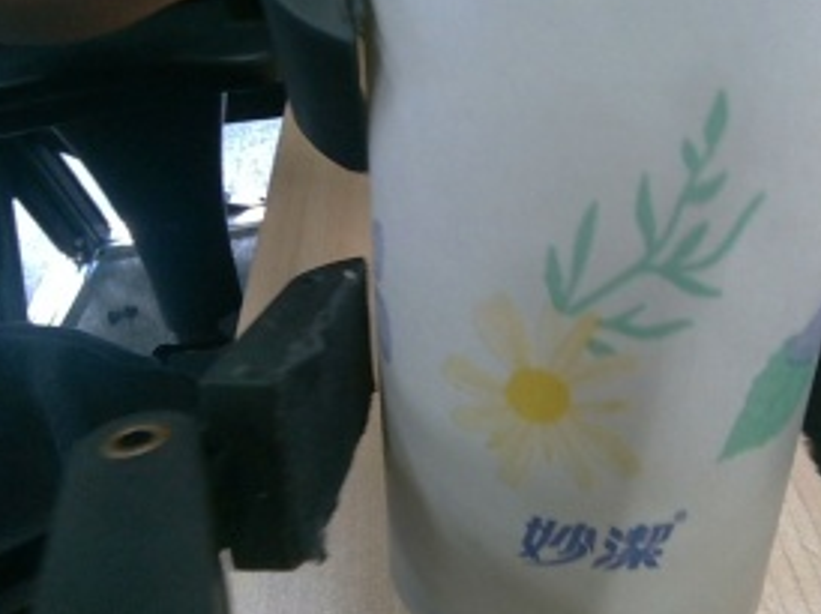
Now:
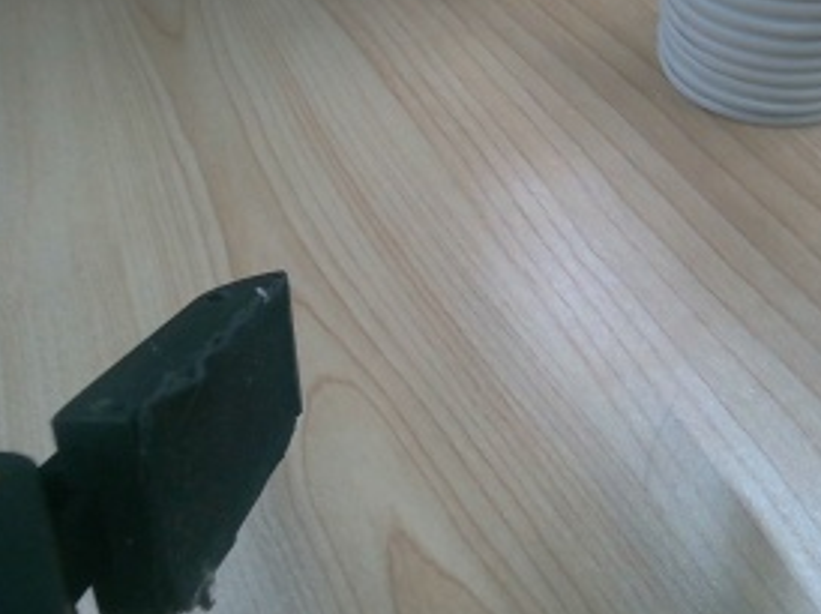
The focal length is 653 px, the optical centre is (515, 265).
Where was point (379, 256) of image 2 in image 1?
hidden
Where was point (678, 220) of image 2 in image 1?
out of view
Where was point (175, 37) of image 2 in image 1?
hidden
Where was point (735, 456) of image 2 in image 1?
out of view
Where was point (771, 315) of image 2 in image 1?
out of view
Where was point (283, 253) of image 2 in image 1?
hidden
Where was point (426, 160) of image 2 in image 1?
hidden
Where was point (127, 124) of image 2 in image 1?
hidden
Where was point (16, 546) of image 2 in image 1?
on the gripper
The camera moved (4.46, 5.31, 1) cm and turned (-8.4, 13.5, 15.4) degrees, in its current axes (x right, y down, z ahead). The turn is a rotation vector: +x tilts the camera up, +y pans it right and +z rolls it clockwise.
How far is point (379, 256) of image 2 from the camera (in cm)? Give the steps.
Same point in image 1: hidden, so can't triangulate
Depth ≈ 17.9 cm
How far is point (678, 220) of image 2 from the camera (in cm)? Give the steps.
Same point in image 1: out of view, so can't triangulate
Depth ≈ 17.5 cm
